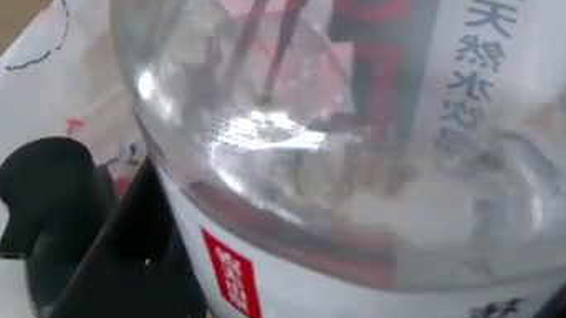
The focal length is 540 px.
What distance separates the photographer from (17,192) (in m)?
0.175

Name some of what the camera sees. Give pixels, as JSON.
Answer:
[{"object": "bottle", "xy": [421, 72]}]

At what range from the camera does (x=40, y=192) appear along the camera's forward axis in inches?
6.91

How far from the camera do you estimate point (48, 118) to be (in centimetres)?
26.0

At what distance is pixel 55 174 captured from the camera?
179 mm

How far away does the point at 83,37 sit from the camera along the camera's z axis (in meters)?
0.282

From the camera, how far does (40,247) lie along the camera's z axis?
0.176 metres

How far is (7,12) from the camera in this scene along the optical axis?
46.6cm
